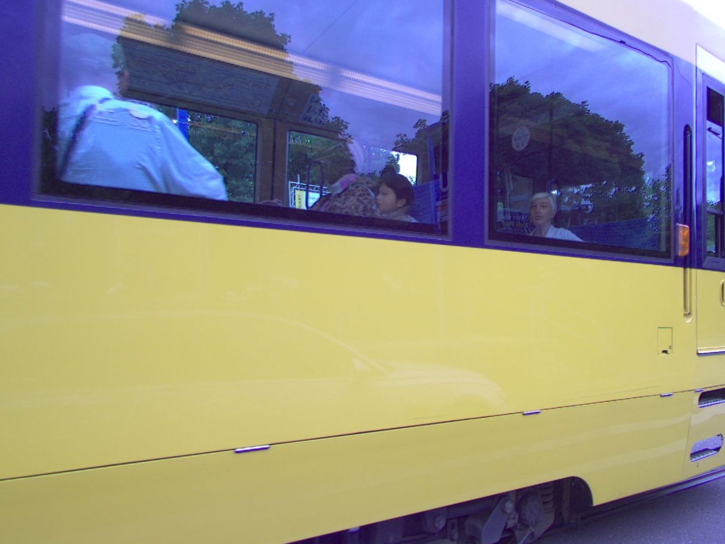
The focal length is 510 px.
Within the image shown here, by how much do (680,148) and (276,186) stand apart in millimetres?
3022

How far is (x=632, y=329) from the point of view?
280 cm

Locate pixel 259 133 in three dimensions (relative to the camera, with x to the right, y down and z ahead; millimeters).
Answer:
(-342, -438, 1698)

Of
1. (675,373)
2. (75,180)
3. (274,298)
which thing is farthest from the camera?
(675,373)

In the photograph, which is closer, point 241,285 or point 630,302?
point 241,285

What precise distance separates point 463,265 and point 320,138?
93 centimetres

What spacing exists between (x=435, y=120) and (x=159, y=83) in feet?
3.54

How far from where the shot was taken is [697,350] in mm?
3162

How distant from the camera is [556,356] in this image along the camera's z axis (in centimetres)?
248

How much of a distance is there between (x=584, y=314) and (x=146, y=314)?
210cm

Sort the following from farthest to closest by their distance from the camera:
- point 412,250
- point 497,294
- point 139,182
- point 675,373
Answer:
point 675,373, point 497,294, point 412,250, point 139,182

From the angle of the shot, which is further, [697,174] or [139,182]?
[697,174]

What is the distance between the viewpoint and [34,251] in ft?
4.30

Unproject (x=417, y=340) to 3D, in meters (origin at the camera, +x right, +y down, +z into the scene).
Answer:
(0.22, 0.27, 2.05)

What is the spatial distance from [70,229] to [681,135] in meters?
3.31

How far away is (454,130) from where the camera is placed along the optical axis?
2.18 metres

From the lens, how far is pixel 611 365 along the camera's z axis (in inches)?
105

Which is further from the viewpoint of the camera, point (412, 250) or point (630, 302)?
point (630, 302)

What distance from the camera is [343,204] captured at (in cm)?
246

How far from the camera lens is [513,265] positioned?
235cm

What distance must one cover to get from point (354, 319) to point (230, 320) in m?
0.50

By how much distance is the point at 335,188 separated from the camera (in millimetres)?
2647

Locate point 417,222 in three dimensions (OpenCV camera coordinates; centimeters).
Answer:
(25, -21, 230)
